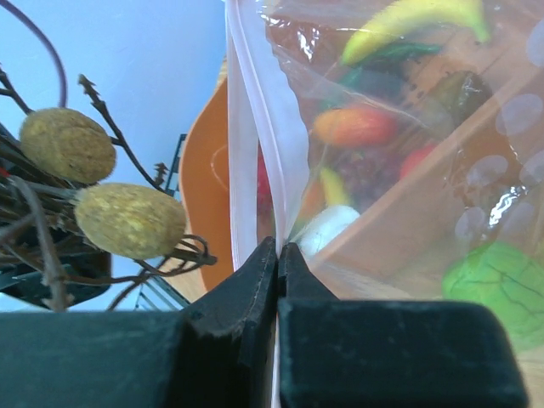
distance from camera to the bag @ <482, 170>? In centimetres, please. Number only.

29.8

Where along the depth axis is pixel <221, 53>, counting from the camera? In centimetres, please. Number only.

85.9

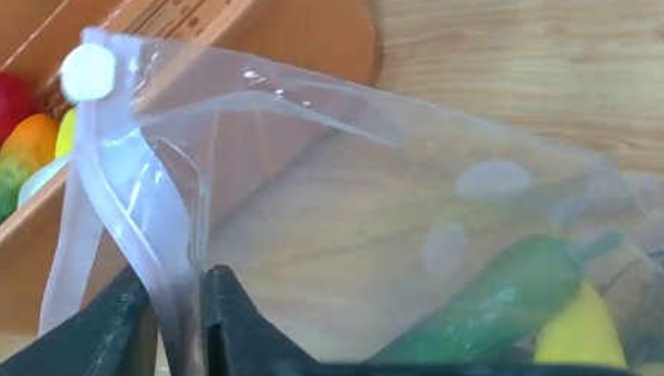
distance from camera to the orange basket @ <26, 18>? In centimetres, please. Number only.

50.7

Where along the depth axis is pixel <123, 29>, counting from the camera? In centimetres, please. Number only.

53.8

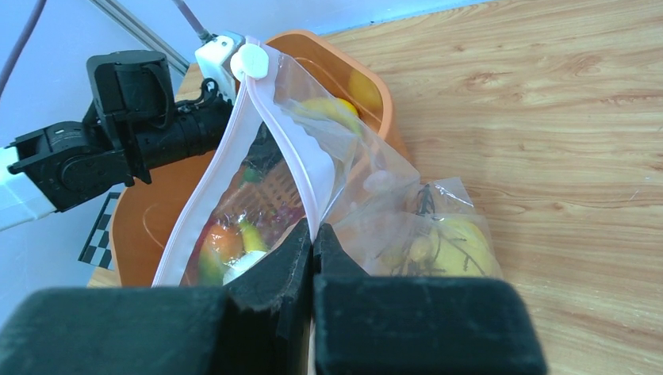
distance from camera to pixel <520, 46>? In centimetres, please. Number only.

46.8

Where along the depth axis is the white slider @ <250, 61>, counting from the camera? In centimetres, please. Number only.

14.5

